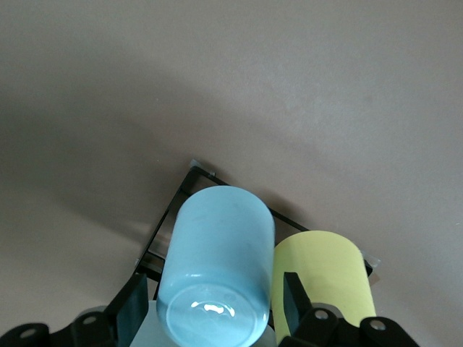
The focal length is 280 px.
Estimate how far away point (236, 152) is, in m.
0.279
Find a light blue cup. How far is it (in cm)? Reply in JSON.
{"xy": [214, 294], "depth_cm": 14.1}
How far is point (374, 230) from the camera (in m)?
0.311
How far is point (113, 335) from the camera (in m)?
0.112
